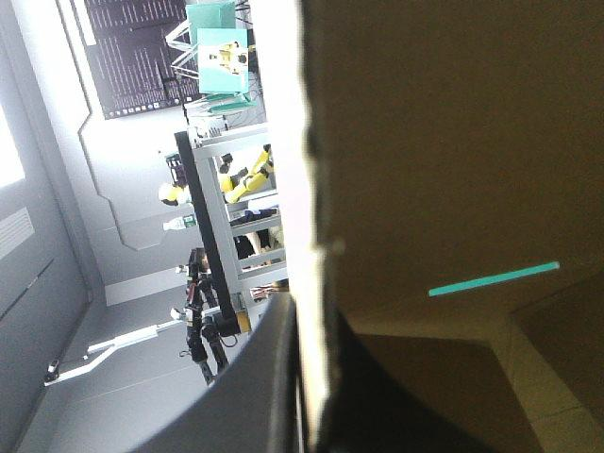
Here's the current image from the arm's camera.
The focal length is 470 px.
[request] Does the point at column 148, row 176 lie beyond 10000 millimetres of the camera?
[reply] No
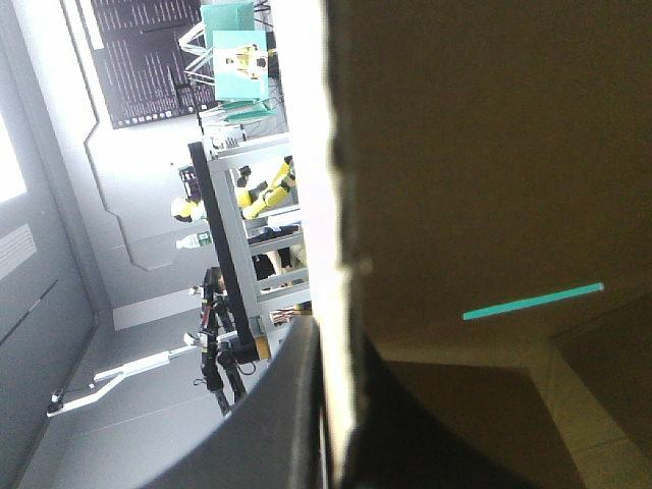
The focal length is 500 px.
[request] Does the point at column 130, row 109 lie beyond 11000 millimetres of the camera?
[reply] No
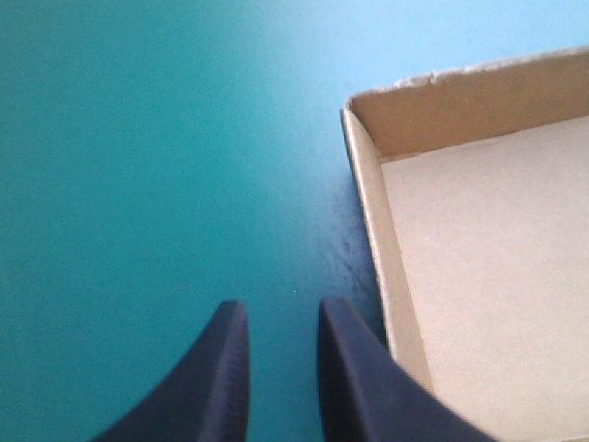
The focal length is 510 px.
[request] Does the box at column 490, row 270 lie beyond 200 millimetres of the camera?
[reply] Yes
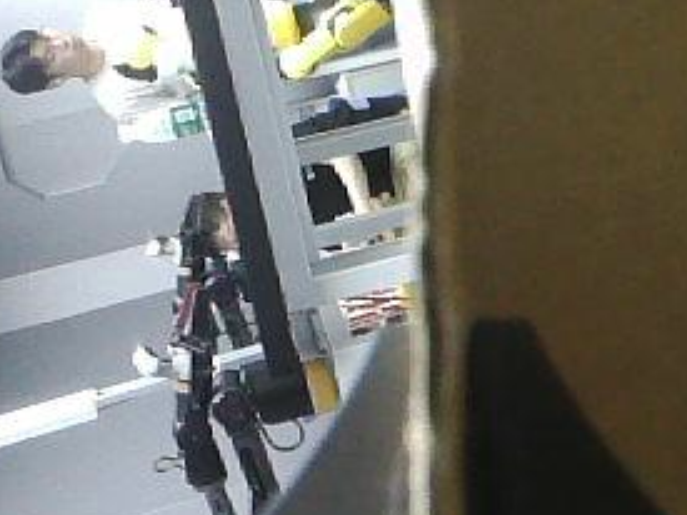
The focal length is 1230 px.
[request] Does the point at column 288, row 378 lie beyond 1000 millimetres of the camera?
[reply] Yes
